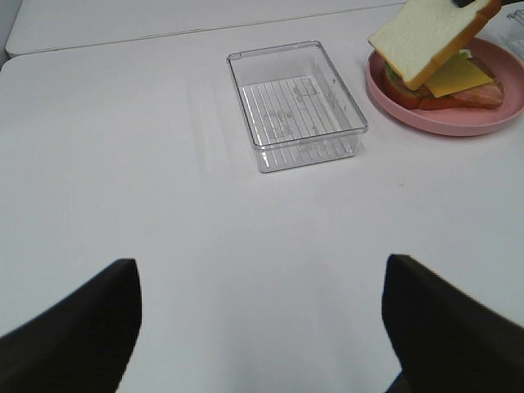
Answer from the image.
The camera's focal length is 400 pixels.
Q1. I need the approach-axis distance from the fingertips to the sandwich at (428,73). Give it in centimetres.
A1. 39.4

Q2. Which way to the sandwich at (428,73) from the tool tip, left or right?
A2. right

